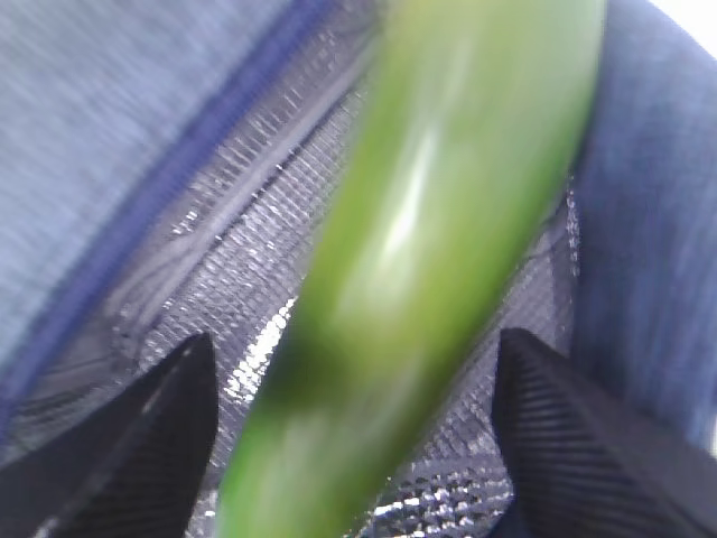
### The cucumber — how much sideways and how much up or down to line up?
right by 1.9 cm; up by 4.9 cm

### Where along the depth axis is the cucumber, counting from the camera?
9.8 cm

